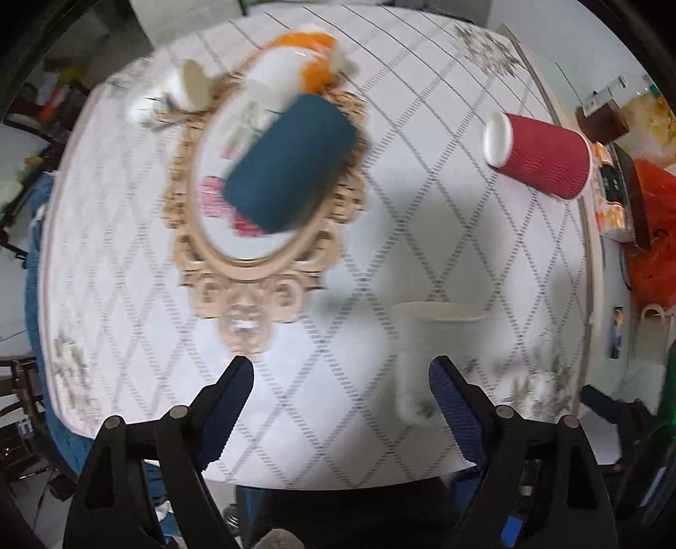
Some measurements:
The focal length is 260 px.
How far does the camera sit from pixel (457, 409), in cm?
Looks like 7.8 cm.
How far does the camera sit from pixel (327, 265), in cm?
Looks like 22.3 cm.
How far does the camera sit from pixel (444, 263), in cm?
Looks like 22.4 cm.
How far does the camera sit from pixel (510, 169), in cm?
Looks like 20.0 cm.
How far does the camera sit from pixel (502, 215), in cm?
Looks like 22.6 cm.
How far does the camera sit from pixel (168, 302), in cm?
Looks like 22.0 cm.
